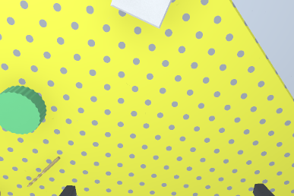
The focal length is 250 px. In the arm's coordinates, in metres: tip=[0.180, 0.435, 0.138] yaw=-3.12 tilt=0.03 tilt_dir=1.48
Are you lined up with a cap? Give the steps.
Cap: at (19, 109)
Spot straight below the gripper: (157, 105)
Error right in the image ≈ -0.136 m
Error up in the image ≈ 0.004 m
Image right, in the arm's axes = (cos(yaw), sin(yaw)) = (cos(-3.12), sin(-3.12)) = (-1.000, -0.022)
Image up, in the arm's axes = (-sin(yaw), cos(yaw)) = (0.022, -1.000)
Move = error right · image right + error up · image up = -0.136 · (-1.000, -0.022) + 0.004 · (0.022, -1.000) = (0.136, -0.001) m
Goal = tip + move = (0.180, 0.435) + (0.136, -0.001) = (0.316, 0.434) m
Distance to move = √(0.136² + (-0.001)²) = 0.136 m
Lined up (within 0.02 m)? 0.136 ≥ 0.02, so no
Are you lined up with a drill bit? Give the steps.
Drill bit: at (45, 170)
Spot straight below the gripper: (157, 105)
Error right in the image ≈ -0.134 m
Error up in the image ≈ -0.083 m
Image right, in the arm's axes = (cos(yaw), sin(yaw)) = (cos(-3.12), sin(-3.12)) = (-1.000, -0.022)
Image up, in the arm's axes = (-sin(yaw), cos(yaw)) = (0.022, -1.000)
Move = error right · image right + error up · image up = -0.134 · (-1.000, -0.022) + (-0.083) · (0.022, -1.000) = (0.132, 0.086) m
Goal = tip + move = (0.180, 0.435) + (0.132, 0.086) = (0.312, 0.521) m
Distance to move = √(0.132² + 0.086²) = 0.158 m
Lined up (within 0.02 m)? 0.158 ≥ 0.02, so no
